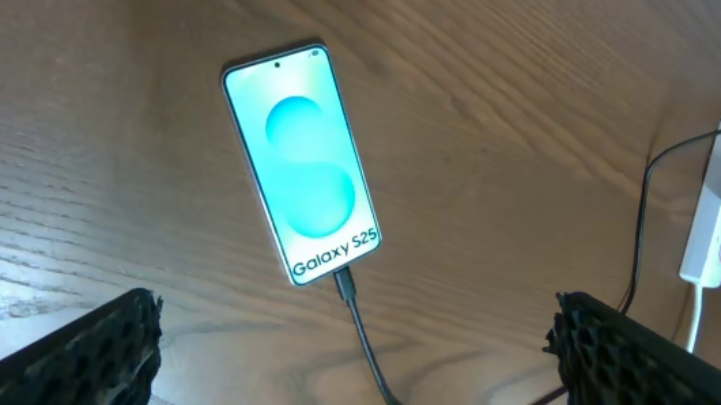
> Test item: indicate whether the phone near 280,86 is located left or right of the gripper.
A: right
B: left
B
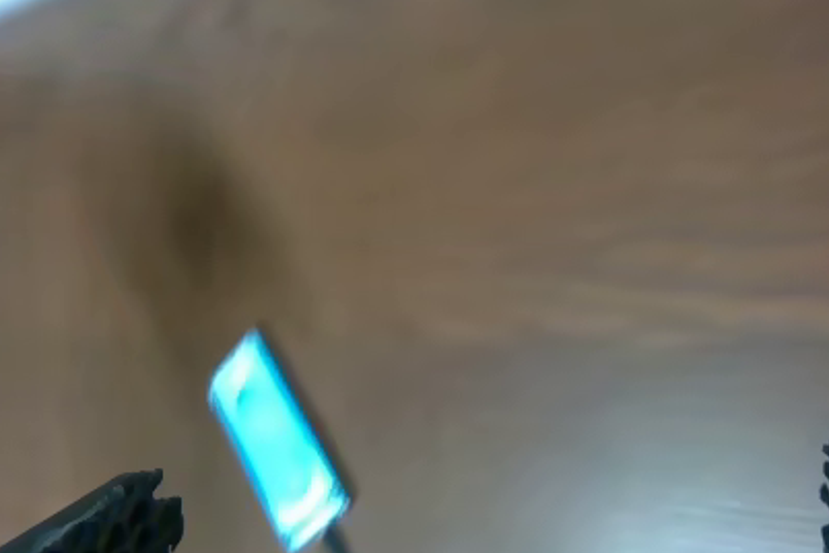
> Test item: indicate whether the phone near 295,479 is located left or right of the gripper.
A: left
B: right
A
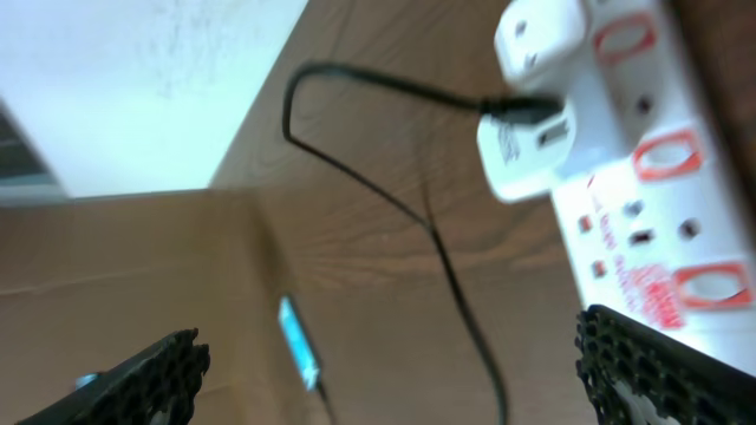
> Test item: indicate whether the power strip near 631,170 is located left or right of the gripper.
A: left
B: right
B
